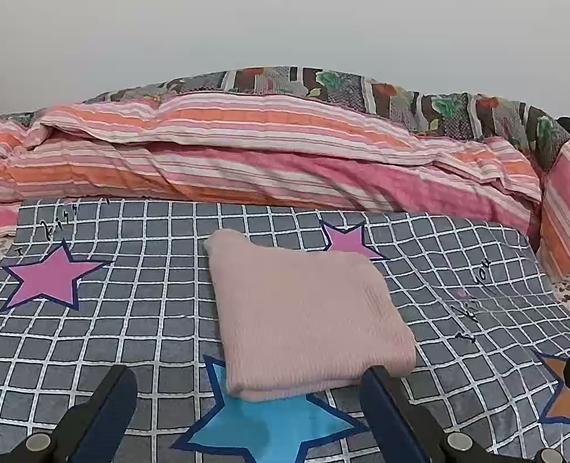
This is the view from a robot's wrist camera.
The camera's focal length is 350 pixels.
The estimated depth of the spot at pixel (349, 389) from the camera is 32.6 cm.
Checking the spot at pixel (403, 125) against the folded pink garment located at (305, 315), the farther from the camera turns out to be the spot at pixel (403, 125).
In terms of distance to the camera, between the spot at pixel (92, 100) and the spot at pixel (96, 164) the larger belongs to the spot at pixel (92, 100).
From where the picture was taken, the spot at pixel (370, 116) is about 71.0 cm away.
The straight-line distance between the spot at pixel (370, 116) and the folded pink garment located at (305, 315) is 50.1 cm.
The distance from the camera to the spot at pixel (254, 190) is 63.5 cm.
